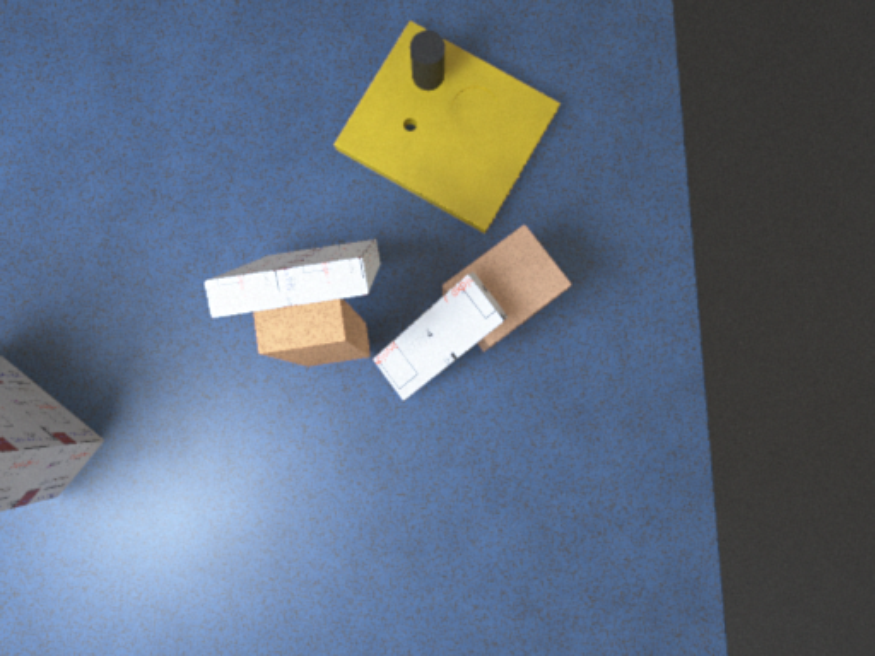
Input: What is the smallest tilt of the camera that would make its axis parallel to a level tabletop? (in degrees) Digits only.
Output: 84
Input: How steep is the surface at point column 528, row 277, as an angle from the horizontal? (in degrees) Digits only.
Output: 0
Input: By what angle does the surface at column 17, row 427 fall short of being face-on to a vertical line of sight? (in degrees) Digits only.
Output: 90
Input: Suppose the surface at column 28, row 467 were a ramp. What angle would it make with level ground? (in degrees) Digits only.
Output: 90
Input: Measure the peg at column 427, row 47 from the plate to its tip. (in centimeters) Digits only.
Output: 6
